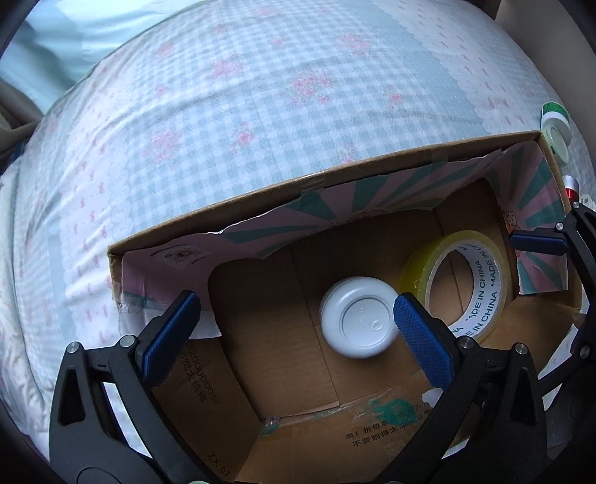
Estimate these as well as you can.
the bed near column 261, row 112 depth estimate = 20.6 cm
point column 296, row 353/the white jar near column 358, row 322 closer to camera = the white jar near column 358, row 322
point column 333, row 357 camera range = 16.4 cm
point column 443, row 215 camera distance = 17.6 cm
